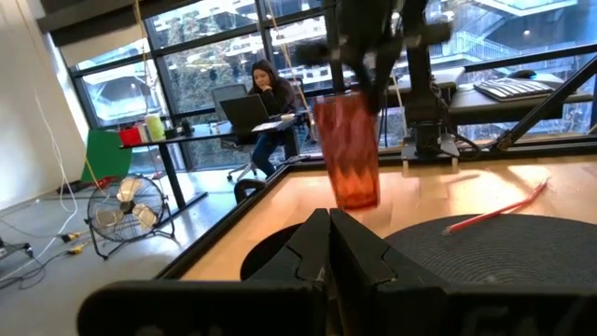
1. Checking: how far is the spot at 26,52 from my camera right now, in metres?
3.55 m.
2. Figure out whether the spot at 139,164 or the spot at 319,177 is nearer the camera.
The spot at 319,177.
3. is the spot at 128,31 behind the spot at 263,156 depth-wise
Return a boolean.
True
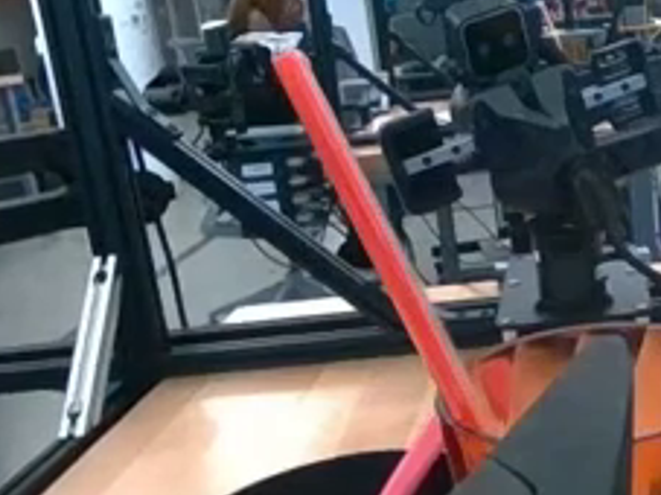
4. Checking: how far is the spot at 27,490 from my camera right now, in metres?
0.63 m.
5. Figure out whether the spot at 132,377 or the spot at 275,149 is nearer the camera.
The spot at 132,377.
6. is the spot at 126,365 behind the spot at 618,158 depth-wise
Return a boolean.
True
